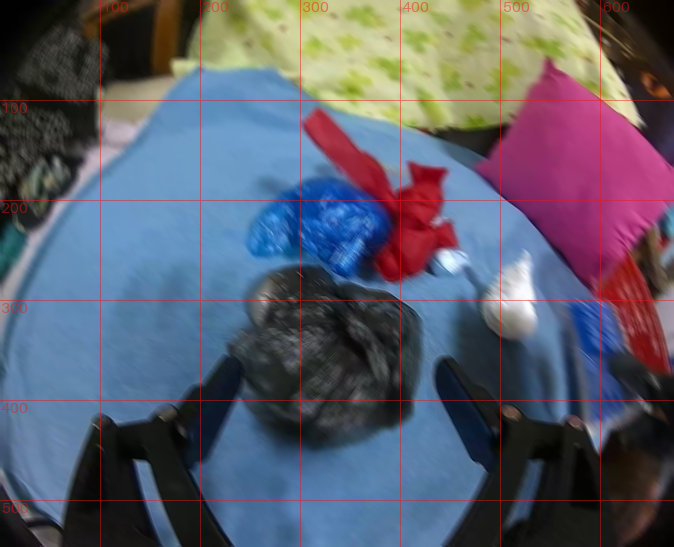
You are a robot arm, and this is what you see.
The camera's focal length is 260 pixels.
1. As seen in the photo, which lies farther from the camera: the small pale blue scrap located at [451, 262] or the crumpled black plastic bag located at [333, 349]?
small pale blue scrap
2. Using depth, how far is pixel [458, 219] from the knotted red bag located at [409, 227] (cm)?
15.8
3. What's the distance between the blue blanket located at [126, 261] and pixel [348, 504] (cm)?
24.7
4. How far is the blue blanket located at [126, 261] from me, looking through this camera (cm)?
16.9
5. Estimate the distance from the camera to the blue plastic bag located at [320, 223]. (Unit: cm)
18.3
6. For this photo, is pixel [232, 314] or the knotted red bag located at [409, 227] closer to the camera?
pixel [232, 314]
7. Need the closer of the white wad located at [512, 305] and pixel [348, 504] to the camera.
pixel [348, 504]
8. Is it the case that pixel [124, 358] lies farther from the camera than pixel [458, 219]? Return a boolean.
False
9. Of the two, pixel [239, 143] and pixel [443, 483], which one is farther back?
pixel [239, 143]
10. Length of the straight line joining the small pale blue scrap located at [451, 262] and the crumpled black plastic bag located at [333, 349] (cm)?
15.1
